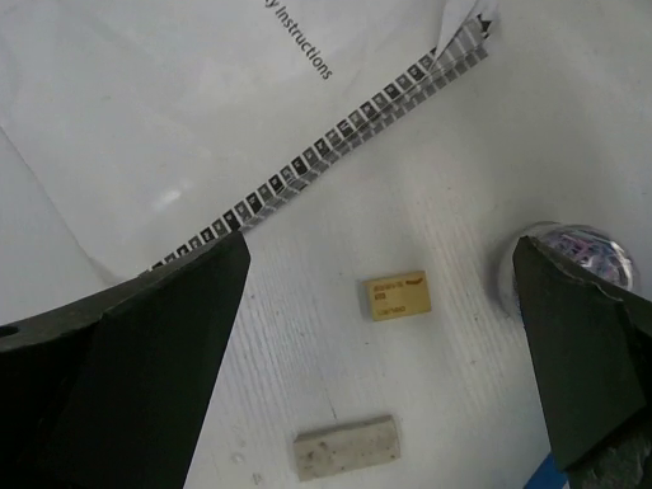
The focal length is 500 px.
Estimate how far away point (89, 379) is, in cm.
7.4
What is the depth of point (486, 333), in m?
0.279
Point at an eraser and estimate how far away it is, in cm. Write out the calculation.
Location: (402, 295)
Edges: (369, 302), (427, 291)
Apparent size = √((427 - 369)² + (302 - 291)²) = 59 px
True size ≈ 3.1 cm
Distance = focal length · true size / apparent size = 500 · 3.1 / 59 = 26.3 cm
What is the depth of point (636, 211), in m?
0.290
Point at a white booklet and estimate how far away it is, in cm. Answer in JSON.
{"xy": [190, 79], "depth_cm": 27.7}
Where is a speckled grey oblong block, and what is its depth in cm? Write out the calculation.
Location: (339, 450)
Edges: (296, 459), (397, 437)
Apparent size = √((397 - 296)² + (459 - 437)²) = 103 px
True size ≈ 5.3 cm
Distance = focal length · true size / apparent size = 500 · 5.3 / 103 = 25.7 cm
